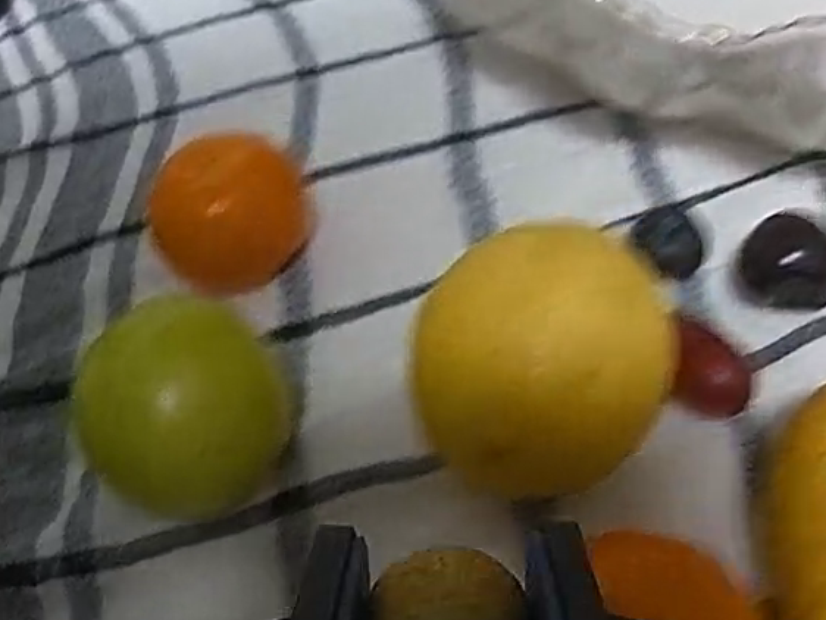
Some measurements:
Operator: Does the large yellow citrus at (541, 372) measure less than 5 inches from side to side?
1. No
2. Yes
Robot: 2.
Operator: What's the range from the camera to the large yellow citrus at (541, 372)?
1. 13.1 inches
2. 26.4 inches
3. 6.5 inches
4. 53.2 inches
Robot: 3.
